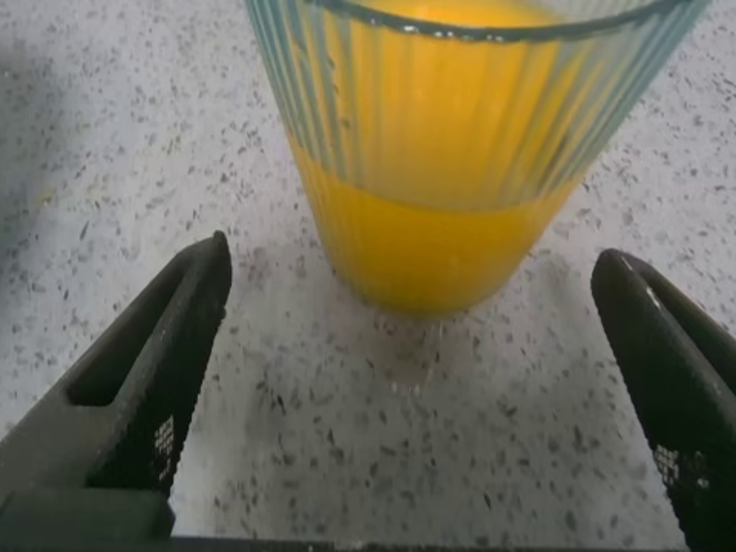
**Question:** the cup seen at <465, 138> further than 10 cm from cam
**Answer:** No.

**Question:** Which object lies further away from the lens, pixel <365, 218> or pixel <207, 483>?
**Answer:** Pixel <207, 483>, by depth.

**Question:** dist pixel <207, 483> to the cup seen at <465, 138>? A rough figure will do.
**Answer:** Approximately 11 cm.

